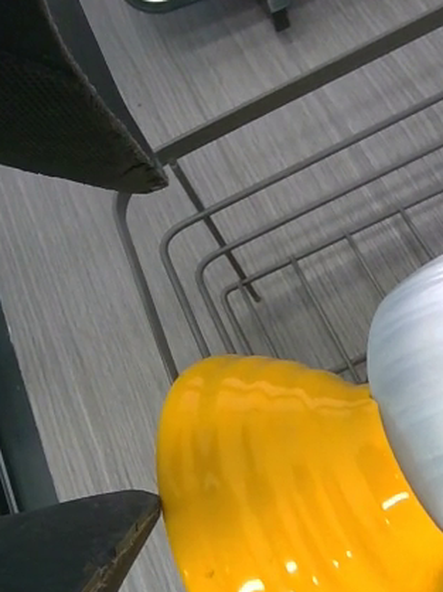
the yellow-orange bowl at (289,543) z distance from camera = 13 cm
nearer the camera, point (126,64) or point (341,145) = Point (341,145)
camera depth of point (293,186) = 33 cm
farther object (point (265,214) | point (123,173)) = Point (265,214)
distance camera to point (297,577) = 13 cm
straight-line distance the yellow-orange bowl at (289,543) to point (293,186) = 23 cm
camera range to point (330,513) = 14 cm
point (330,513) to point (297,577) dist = 2 cm
